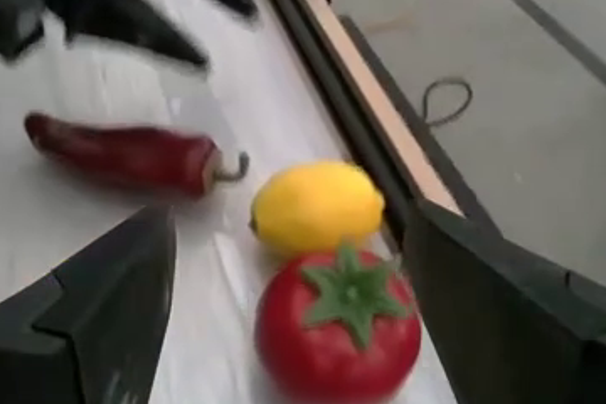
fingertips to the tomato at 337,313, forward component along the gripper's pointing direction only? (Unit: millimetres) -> Approx. 78 millimetres.
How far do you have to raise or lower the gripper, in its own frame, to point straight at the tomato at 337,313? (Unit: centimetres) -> Move the gripper 8.4 centimetres down.
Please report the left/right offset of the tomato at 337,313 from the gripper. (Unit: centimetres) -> Maybe 2.7 centimetres right.
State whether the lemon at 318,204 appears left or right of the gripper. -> Hmm, right.
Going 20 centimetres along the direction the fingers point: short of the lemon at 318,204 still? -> no
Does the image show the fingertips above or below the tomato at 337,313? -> The fingertips appear above the tomato at 337,313 in the image.
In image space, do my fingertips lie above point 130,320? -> Yes.
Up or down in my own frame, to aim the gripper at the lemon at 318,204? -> It's down in the gripper's frame.
